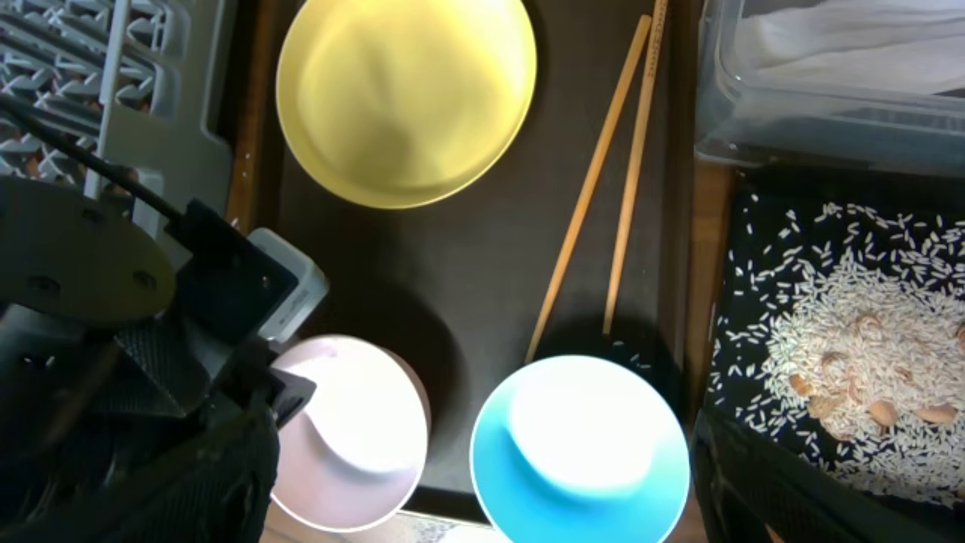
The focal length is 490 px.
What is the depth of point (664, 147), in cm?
31.2
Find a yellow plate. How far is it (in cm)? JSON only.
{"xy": [407, 73], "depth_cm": 34.8}
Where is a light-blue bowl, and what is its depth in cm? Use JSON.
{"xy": [537, 512], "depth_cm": 29.6}
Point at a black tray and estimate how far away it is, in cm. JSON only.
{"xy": [438, 269], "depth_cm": 33.9}
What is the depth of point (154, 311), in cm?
14.6
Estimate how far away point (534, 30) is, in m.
0.334
